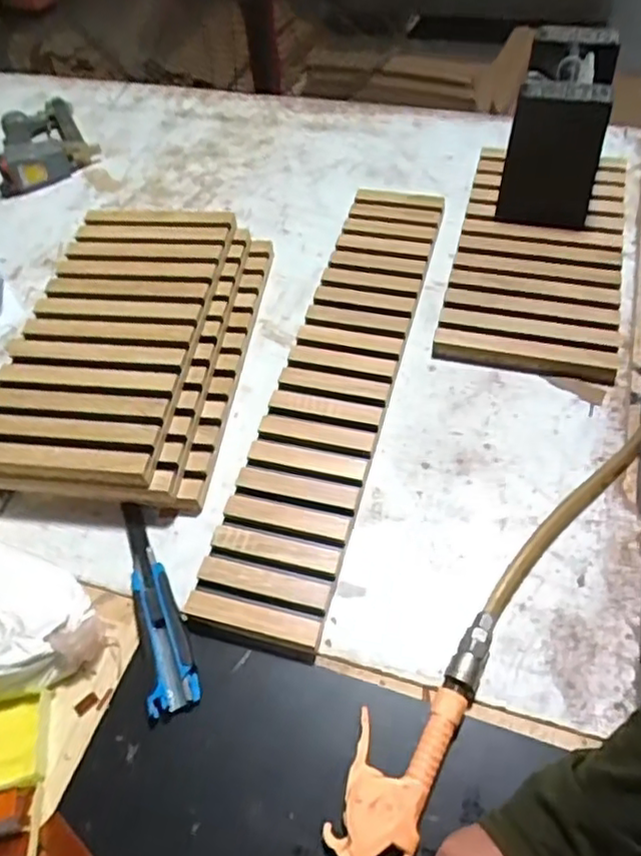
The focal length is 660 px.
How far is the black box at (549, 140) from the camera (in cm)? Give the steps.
Endpoints: (581, 26), (539, 226)
Real span: about 23.8 cm
Span in pixels = sqrt((581 - 539)^2 + (226 - 26)^2) = 204 px
Distance = focal length * real span / span in pixels = 660 * 23.8 / 204 = 77.0 cm
